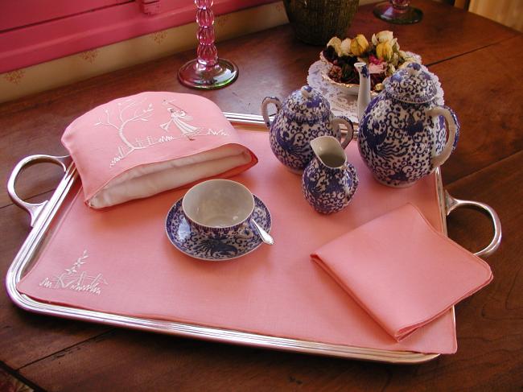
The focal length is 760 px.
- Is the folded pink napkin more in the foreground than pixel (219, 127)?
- yes
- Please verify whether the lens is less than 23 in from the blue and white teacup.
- no
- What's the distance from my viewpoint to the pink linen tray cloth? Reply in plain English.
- The estimated depth of the pink linen tray cloth from the camera is 36.9 in.
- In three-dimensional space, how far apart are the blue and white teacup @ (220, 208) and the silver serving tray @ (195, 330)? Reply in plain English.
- The Euclidean distance from the blue and white teacup @ (220, 208) to the silver serving tray @ (195, 330) measures 7.8 in.
